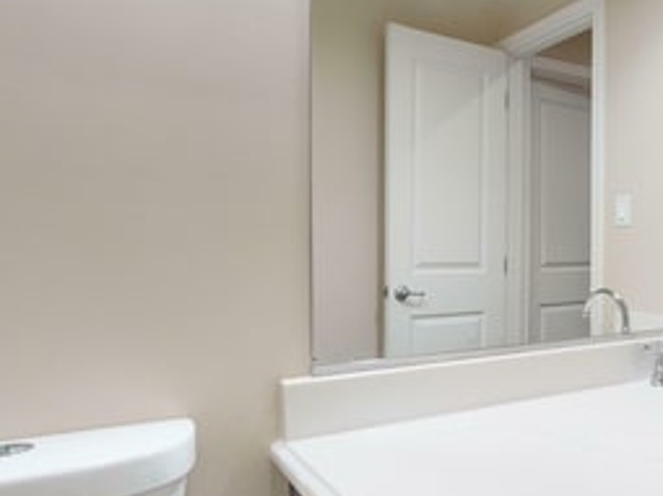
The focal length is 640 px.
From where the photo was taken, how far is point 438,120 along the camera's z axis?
4.49 ft

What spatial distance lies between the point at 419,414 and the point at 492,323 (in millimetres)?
283

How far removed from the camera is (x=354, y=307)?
1.20 meters

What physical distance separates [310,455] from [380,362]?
0.77 feet

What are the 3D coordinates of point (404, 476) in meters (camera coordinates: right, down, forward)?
(0.11, 0.32, 0.89)

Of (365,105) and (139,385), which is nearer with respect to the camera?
(139,385)

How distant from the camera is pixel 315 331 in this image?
1.14 metres

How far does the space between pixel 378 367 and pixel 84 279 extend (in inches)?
19.3

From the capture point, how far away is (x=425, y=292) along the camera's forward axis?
1.30 m

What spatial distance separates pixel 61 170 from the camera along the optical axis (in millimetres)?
1022

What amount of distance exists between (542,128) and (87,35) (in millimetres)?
964

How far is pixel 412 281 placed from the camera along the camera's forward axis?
1.29 metres

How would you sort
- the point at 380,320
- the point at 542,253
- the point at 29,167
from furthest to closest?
the point at 542,253 → the point at 380,320 → the point at 29,167

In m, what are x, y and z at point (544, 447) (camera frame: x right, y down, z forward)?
(0.35, 0.32, 0.96)

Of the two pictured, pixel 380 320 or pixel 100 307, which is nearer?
pixel 100 307

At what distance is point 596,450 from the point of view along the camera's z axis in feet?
3.06

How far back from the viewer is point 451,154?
54.2 inches

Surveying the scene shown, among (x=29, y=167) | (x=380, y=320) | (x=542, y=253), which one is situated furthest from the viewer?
(x=542, y=253)

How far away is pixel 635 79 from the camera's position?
5.18 ft

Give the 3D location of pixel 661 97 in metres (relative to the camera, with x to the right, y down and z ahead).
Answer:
(0.91, -0.42, 1.60)

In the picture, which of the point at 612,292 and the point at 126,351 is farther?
the point at 612,292

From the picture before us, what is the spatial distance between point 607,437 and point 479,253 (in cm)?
50

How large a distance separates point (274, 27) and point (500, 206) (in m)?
0.63
